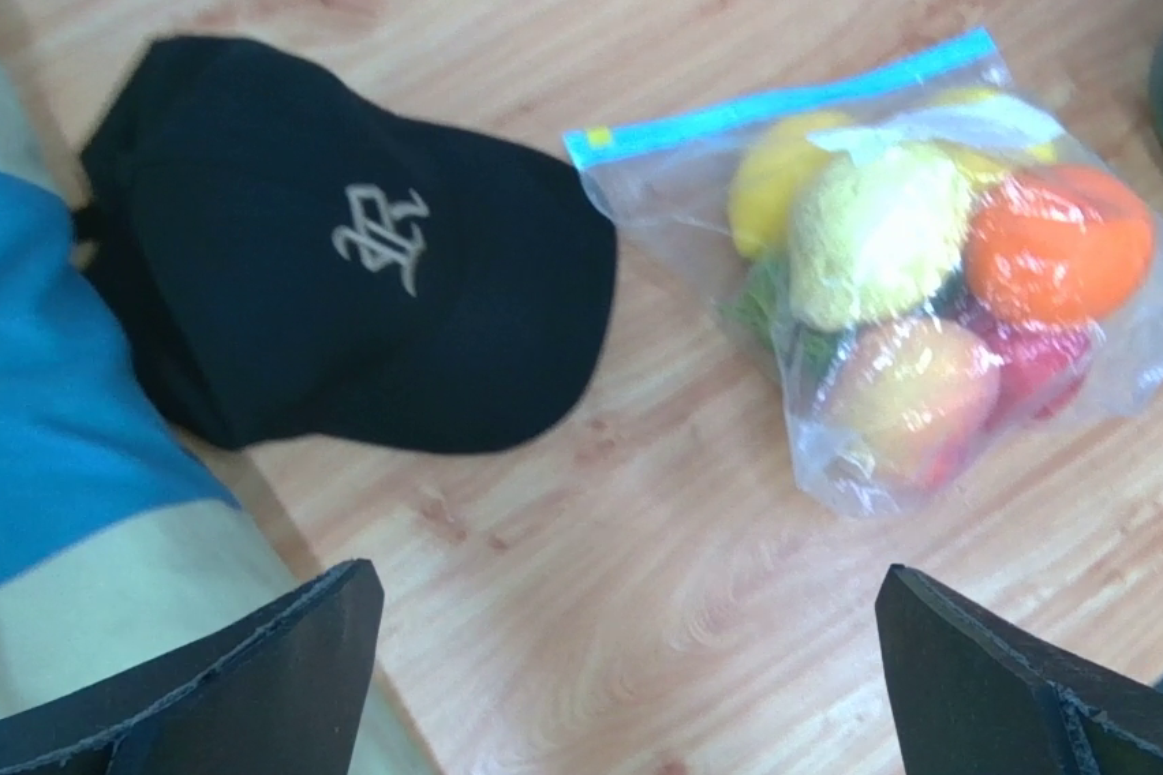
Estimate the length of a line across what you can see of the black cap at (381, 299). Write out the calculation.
True span ≈ 23.8 cm
Opposite edges: (92, 186), (588, 381)
Span in the image = √((588 - 92)² + (381 - 186)²) = 533 px
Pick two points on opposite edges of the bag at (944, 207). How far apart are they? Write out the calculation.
True span ≈ 17.5 cm
Opposite edges: (750, 348), (1060, 124)
Span in the image = √((1060 - 750)² + (348 - 124)²) = 382 px
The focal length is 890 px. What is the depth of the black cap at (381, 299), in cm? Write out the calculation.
Distance = focal length · true span / span in the image = 890 · 23.8 / 533 = 39.7 cm
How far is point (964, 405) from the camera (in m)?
0.370
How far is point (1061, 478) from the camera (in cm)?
47.9
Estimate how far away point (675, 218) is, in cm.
47.3
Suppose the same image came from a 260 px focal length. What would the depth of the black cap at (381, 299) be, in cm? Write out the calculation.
Distance = focal length · true span / span in the image = 260 · 23.8 / 533 = 11.6 cm
